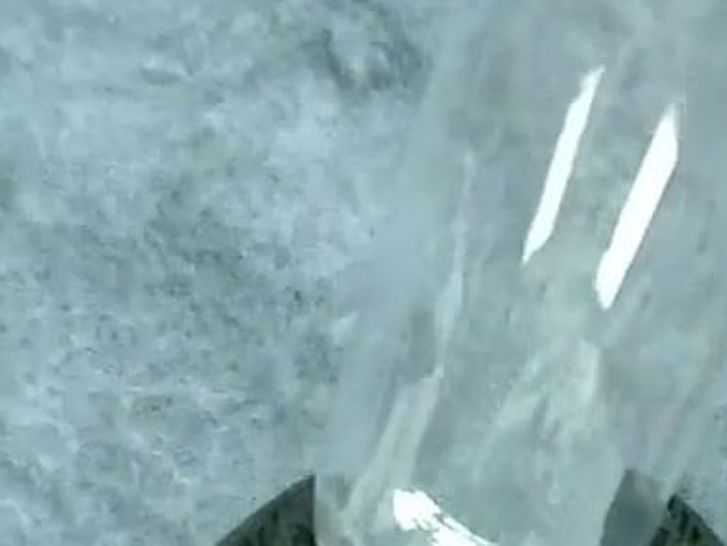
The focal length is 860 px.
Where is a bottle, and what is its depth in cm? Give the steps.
Pixel: (649, 60)
Opposite edges: (391, 206), (726, 349)
Apparent size = √((726 − 391)² + (349 − 206)²) = 364 px
True size ≈ 7.5 cm
Depth = focal length × true size ÷ apparent size = 860 × 7.5 ÷ 364 = 17.7 cm
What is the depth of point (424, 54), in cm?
18.5
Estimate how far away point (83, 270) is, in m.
0.176
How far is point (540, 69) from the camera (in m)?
0.171
